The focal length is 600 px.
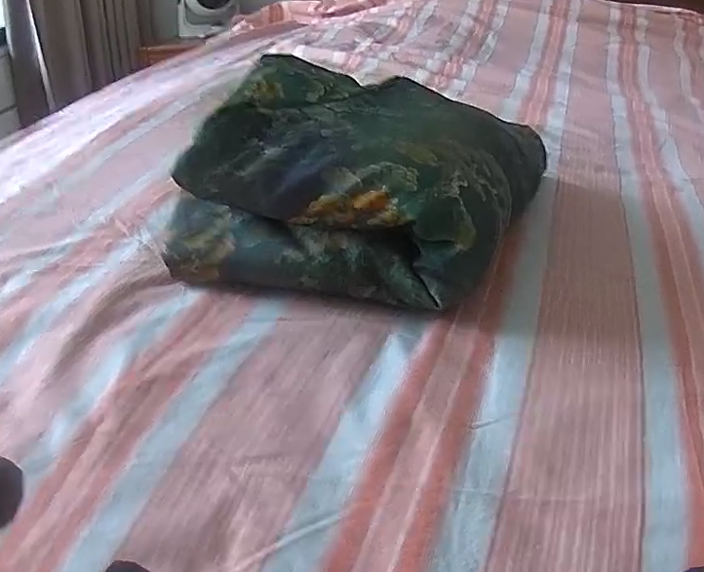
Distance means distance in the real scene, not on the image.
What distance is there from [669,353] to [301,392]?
0.274 m

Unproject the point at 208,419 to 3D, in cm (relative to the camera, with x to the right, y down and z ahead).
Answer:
(-8.9, 7.9, 35.3)

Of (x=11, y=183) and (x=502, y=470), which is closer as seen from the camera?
(x=502, y=470)

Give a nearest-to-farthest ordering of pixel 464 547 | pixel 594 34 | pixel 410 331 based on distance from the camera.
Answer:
pixel 464 547 → pixel 410 331 → pixel 594 34

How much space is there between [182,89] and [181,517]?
2.875 ft

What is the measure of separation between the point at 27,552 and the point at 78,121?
0.776 meters

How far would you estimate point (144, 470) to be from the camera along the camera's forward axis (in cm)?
31.8

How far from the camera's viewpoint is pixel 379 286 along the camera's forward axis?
0.452m

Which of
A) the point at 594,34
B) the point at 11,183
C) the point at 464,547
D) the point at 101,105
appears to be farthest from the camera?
the point at 594,34

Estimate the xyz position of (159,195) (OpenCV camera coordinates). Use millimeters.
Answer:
(-211, -105, 635)

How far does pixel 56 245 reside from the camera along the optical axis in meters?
0.544

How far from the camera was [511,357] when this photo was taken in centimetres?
40.2

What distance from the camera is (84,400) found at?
366mm

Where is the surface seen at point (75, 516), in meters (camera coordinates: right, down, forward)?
(-0.154, 0.119, 0.286)

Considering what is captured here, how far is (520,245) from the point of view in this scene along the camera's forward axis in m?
0.538

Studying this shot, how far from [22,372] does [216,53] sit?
106.1cm

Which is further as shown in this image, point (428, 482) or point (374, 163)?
point (374, 163)

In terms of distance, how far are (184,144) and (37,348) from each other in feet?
1.373

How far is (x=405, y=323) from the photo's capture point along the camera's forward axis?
1.432 ft

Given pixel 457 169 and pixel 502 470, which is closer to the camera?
pixel 502 470

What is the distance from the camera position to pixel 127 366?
1.296ft

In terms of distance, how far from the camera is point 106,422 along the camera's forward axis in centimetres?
34.9

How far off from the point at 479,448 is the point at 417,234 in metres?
0.166
